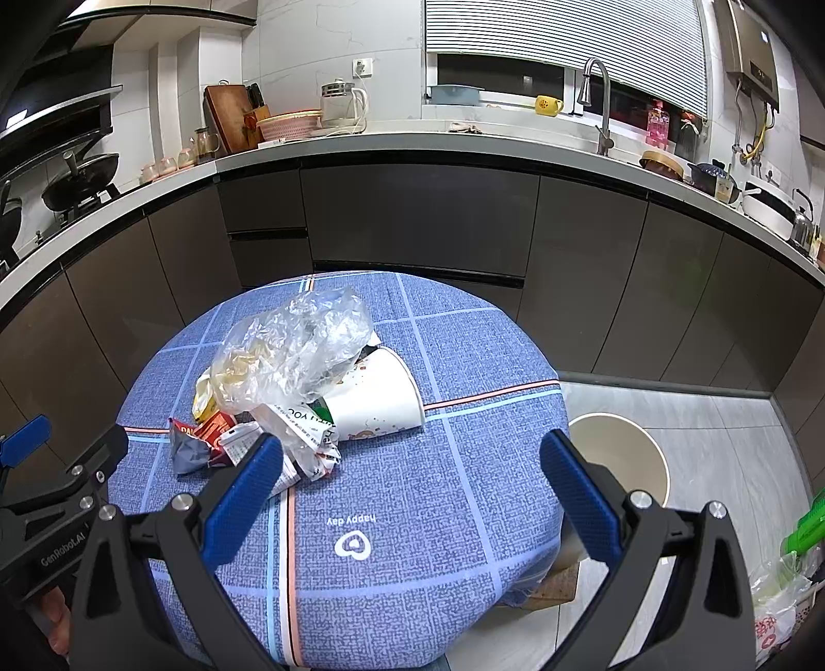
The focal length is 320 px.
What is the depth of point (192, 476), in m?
0.23
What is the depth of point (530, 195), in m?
0.73
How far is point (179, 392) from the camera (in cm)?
31.5
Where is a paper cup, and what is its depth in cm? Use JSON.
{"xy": [376, 399], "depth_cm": 26.7}
